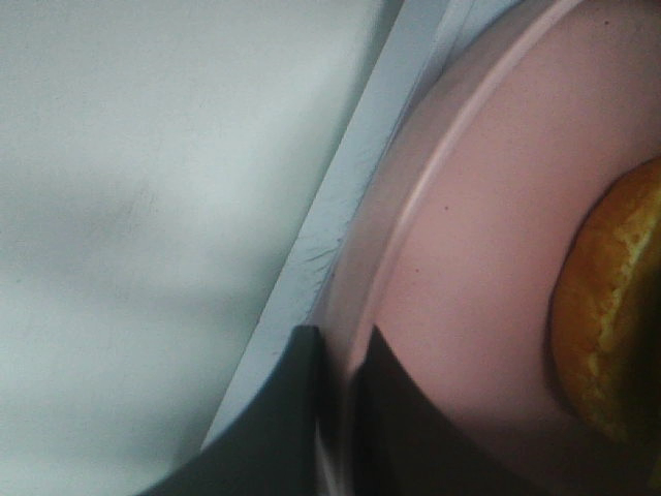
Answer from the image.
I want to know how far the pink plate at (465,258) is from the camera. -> It's about 5.3 in away.
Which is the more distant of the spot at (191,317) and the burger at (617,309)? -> The spot at (191,317) is further.
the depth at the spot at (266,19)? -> I'd say 7.3 in.
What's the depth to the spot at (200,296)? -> It's about 7.9 in away.
